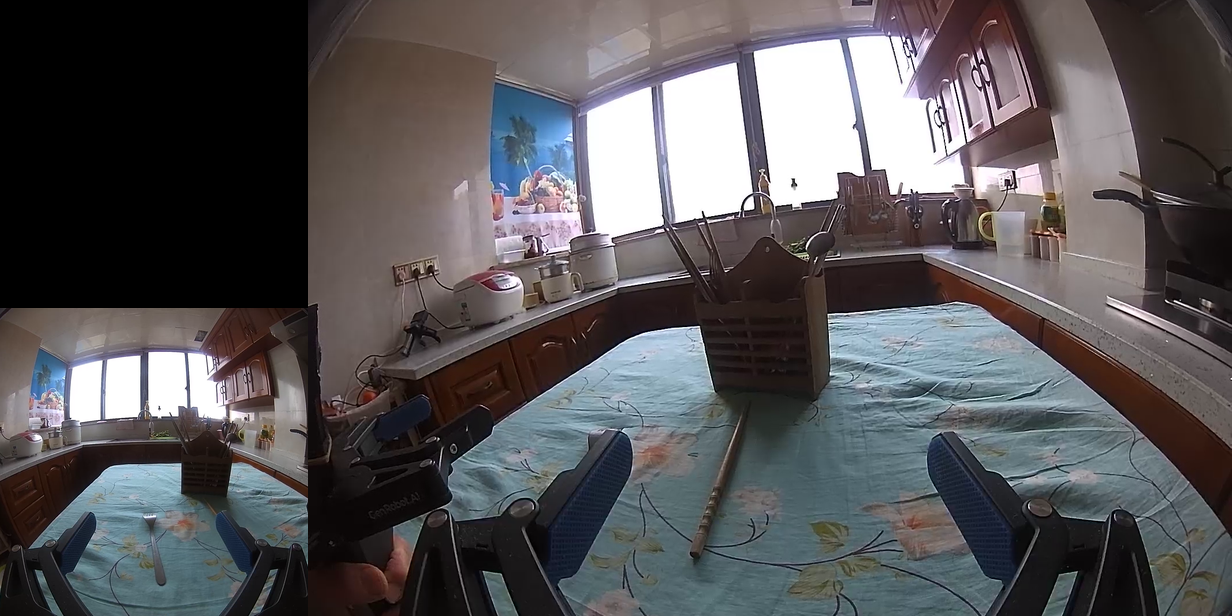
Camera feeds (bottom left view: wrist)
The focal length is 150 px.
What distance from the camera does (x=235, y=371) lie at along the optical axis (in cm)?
121.6

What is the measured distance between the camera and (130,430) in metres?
1.934

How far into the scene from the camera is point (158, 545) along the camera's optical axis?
23.3 centimetres

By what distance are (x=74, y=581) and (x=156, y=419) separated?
193.2cm

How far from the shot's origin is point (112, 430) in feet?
6.367

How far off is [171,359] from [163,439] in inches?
52.77

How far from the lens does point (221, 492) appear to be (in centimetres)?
42.5

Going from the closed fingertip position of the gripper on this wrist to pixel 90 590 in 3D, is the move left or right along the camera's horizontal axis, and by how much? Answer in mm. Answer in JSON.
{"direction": "left", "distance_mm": 90}

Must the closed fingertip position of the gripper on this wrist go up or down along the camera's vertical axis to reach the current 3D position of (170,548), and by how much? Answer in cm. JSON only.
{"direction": "down", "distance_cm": 10.3}

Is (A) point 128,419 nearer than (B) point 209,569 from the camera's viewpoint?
No

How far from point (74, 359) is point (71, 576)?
2.588m

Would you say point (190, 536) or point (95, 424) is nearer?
point (190, 536)

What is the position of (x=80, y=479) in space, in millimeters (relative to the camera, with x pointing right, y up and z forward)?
(-767, -169, 1440)

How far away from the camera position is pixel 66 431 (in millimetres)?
1426

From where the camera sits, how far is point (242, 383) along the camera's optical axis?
3.838 feet

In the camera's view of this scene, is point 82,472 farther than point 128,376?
No

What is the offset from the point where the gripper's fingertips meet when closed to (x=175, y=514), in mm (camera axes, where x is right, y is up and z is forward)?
(47, -80, 206)

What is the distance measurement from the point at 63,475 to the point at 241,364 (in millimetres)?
1943

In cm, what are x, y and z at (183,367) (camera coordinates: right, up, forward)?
(43.0, 140.4, 187.7)

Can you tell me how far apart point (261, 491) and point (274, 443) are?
80.5cm

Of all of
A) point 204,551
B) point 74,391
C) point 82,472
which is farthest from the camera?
point 74,391

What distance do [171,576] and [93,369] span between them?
247.7 centimetres

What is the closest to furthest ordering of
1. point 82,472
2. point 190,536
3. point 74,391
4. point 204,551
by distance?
point 204,551 → point 190,536 → point 82,472 → point 74,391

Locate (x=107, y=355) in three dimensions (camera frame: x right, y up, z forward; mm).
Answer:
(-702, 1605, 1753)

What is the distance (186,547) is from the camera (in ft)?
0.725

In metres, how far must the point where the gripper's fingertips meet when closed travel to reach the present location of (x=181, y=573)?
0.131

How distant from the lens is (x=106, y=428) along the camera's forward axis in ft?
6.354
